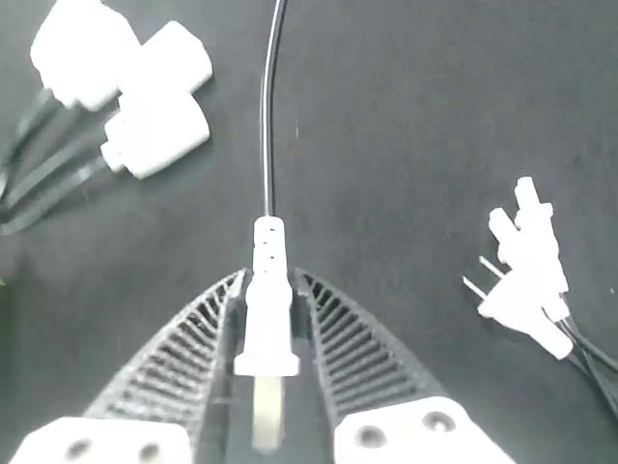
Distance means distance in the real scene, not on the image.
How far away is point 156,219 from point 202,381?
6.53 inches

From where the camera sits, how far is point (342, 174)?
0.770 ft

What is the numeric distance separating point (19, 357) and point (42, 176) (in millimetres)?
101

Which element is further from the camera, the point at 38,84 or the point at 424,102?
the point at 38,84

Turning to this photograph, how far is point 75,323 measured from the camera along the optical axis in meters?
0.223

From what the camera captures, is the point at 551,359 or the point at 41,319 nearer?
the point at 551,359

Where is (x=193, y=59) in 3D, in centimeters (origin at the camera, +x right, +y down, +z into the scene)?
(-6.4, -9.6, 25.5)

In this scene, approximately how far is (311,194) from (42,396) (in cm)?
16.5

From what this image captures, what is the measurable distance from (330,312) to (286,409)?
0.105m

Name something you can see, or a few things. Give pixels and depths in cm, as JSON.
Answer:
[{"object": "white two-prong plug", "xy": [266, 318], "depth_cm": 11.3}]

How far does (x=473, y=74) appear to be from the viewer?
24.7 cm

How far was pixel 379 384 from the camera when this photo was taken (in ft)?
0.285

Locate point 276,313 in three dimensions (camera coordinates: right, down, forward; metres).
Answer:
(-0.007, 0.023, 0.114)

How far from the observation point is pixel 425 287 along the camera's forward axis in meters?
0.210

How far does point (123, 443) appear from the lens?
72 mm

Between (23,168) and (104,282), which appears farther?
(23,168)

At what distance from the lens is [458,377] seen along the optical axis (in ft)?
0.641

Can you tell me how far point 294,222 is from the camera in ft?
0.750
